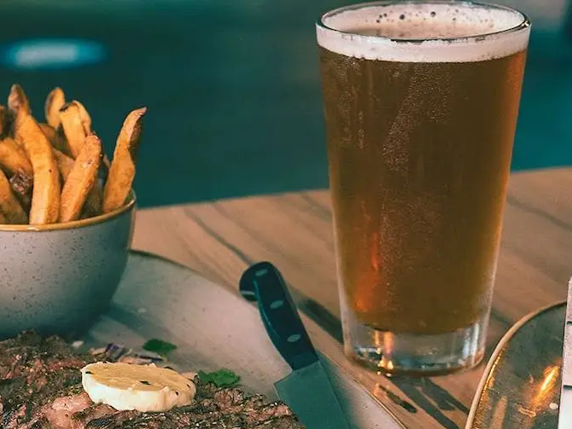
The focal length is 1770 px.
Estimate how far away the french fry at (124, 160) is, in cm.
82.9
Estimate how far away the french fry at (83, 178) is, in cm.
81.5
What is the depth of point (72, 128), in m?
0.86
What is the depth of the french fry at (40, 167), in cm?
82.1
